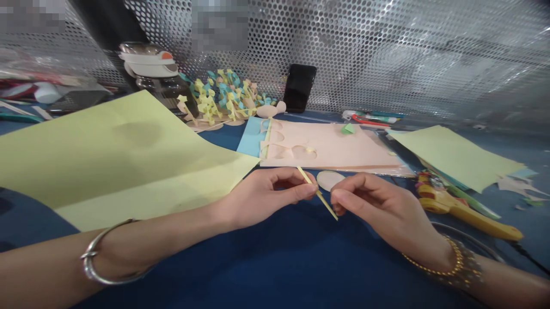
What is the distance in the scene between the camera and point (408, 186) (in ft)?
0.828

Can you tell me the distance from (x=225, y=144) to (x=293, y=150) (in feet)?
0.480

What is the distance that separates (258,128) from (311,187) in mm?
246

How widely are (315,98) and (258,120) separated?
226mm

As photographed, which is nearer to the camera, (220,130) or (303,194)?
(303,194)

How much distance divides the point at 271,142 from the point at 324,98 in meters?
0.302

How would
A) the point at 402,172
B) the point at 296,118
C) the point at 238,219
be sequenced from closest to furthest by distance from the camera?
the point at 238,219 < the point at 402,172 < the point at 296,118

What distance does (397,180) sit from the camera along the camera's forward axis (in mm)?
263

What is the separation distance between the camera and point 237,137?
12.34 inches

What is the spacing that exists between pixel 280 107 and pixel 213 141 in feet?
0.759

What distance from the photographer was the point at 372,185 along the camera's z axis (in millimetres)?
147

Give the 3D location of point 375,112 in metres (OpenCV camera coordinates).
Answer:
(0.333, -0.187, 0.457)

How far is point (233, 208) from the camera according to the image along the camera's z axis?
129mm

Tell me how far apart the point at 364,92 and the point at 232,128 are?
0.435 meters

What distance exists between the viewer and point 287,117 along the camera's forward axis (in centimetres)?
42.7

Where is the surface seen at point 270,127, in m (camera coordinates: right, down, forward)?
(-0.018, -0.093, 0.355)

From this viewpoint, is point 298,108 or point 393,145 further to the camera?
point 298,108

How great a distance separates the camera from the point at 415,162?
319 millimetres

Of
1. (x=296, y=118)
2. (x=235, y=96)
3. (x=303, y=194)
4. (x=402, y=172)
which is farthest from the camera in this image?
(x=296, y=118)

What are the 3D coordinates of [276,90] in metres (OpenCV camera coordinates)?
(-0.001, -0.273, 0.434)

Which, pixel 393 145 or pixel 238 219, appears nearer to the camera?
pixel 238 219

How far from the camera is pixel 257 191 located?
14.3 centimetres

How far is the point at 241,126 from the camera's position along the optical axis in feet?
1.170
